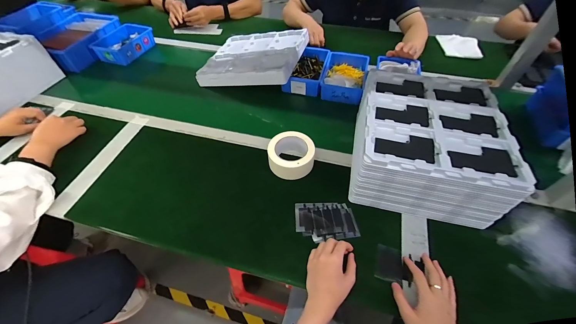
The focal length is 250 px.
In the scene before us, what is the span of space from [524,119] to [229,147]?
762mm

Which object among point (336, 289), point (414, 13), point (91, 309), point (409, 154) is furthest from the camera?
point (414, 13)

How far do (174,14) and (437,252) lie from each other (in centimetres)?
123.6

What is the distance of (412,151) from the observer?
46.4cm

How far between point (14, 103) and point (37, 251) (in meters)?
0.436

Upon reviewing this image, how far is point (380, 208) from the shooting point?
21.36 inches

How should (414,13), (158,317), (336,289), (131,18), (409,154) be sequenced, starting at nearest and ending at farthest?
(336,289) < (409,154) < (414,13) < (158,317) < (131,18)

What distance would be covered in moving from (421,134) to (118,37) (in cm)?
113.0

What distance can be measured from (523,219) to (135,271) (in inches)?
37.23

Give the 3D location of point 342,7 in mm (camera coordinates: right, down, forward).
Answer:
(227, -643, 1039)

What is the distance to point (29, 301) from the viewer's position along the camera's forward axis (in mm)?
550

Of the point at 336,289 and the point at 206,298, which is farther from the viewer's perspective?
the point at 206,298

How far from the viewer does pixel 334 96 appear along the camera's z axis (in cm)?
74.5

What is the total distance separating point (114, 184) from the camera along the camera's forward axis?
59.4 cm

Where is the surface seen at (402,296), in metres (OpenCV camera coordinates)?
(0.192, 0.227, 0.418)

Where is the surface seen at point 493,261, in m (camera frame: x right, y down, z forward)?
(0.393, 0.190, 0.478)

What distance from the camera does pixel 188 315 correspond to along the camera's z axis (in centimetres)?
105.3

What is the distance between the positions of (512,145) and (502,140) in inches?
0.71

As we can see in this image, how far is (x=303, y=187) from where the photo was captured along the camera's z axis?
1.900 feet

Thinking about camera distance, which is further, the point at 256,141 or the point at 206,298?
the point at 206,298

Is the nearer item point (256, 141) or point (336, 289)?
point (336, 289)

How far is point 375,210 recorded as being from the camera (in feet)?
1.796

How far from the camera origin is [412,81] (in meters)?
0.600
